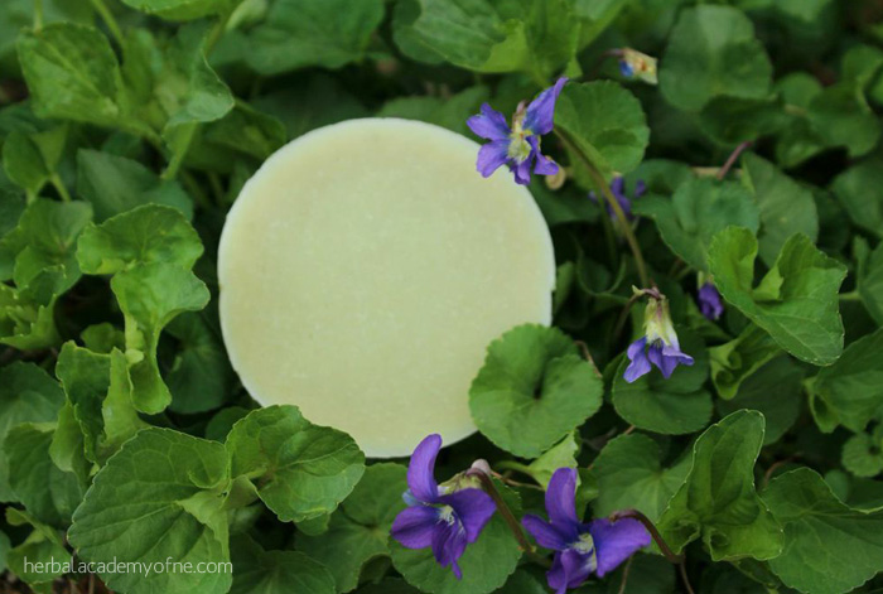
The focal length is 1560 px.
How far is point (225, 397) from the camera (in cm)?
36.0
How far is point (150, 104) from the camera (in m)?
0.38
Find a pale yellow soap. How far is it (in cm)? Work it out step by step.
Position in the image: (377, 278)
Edges: (249, 391), (503, 169)
Span in pixels = sqrt((503 - 249)^2 + (391 - 169)^2) = 337 px
Real span: about 7.7 cm
Depth = focal length * real span / span in pixels = 1560 * 7.7 / 337 = 35.6 cm
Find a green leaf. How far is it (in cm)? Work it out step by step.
Position in the image: (149, 320)
Edges: (141, 409), (157, 207)
Span in pixels = sqrt((157 - 141)^2 + (409 - 207)^2) = 203 px
Real span: about 4.4 cm
Depth = focal length * real span / span in pixels = 1560 * 4.4 / 203 = 33.8 cm
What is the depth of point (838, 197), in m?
0.39
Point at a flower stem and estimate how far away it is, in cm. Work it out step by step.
Position in the image: (612, 203)
Edges: (561, 130), (649, 285)
Span in pixels = sqrt((649 - 561)^2 + (285 - 130)^2) = 178 px
Real span: about 4.0 cm
Depth = focal length * real span / span in pixels = 1560 * 4.0 / 178 = 35.1 cm
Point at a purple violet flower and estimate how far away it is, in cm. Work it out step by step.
Position in the image: (439, 510)
Edges: (418, 445), (461, 576)
Span in pixels = sqrt((461 - 418)^2 + (576 - 445)^2) = 138 px
Real span: about 2.7 cm
Depth = focal length * real span / span in pixels = 1560 * 2.7 / 138 = 30.5 cm
